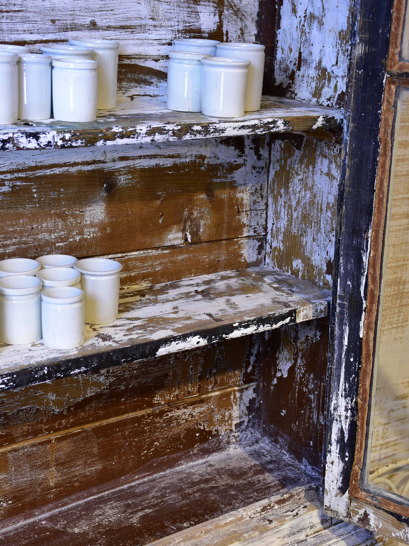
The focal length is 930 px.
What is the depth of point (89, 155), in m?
1.71
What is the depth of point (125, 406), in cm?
189.1
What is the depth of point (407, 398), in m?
1.82
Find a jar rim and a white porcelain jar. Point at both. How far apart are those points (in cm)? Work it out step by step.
Jar rim: at (97, 266), depth ≈ 168.2 cm
White porcelain jar: at (104, 69), depth ≈ 156.4 cm
Offset in the image plane ≈ 33.1 cm
Depth offset = 168.2 - 156.4 = 11.8 cm
Total distance = sqrt(offset in the image plane^2 + depth offset^2) = sqrt(33.1^2 + 11.8^2) = 35.1 cm
